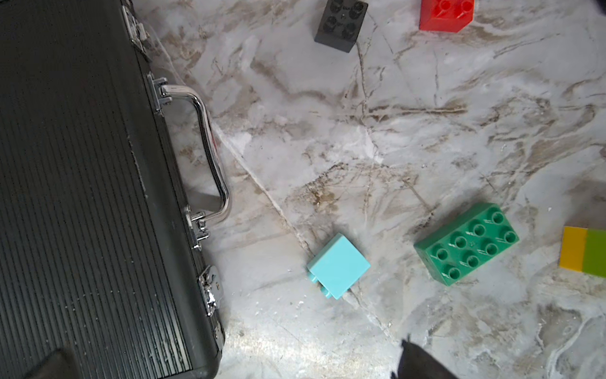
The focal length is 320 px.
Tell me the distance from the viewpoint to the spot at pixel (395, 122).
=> 29.4 centimetres
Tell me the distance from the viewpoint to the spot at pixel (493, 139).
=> 30.6 centimetres
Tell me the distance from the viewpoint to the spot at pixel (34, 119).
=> 19.3 centimetres
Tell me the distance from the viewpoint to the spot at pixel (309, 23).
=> 28.3 centimetres
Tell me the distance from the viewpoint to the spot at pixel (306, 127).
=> 28.3 centimetres
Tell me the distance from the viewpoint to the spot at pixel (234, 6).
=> 27.3 centimetres
